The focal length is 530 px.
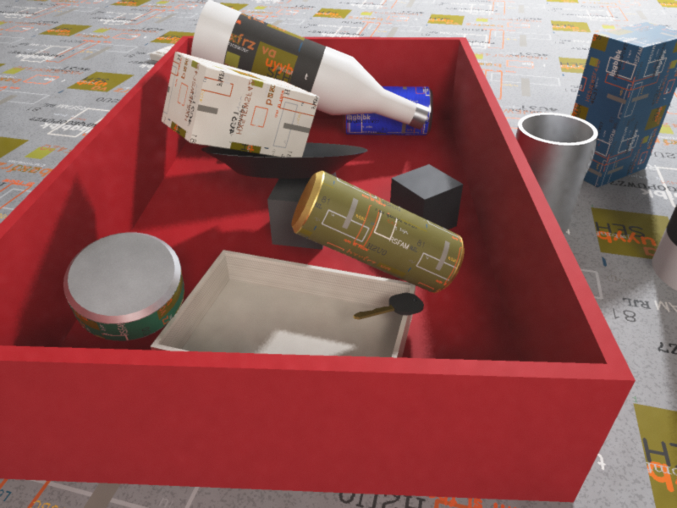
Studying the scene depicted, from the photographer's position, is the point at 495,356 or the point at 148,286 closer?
the point at 148,286

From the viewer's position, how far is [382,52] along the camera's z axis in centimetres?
75.2

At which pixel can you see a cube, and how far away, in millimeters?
(428, 195), 536 millimeters

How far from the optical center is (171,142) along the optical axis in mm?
697

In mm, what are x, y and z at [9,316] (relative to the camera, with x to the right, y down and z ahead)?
(-235, 45, 383)

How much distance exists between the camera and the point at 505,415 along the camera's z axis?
291 millimetres

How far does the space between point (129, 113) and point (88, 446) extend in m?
0.366

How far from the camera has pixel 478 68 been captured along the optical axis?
643 mm

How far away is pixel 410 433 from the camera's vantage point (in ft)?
1.002

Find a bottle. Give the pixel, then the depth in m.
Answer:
(297,64), 0.643 m

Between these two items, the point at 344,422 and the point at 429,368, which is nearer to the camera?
the point at 429,368

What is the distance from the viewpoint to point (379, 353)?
43.5cm

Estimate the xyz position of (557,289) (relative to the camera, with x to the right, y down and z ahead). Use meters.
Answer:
(0.143, 0.024, 0.350)

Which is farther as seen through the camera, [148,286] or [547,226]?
[148,286]

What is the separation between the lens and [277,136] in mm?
536

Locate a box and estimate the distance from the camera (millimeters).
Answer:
(626,96), 583 millimeters

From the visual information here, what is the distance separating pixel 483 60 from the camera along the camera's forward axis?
1.036m

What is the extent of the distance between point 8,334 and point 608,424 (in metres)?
0.395

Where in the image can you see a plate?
[288, 164]

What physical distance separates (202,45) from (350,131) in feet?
0.735

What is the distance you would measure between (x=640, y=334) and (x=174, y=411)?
38.5 centimetres
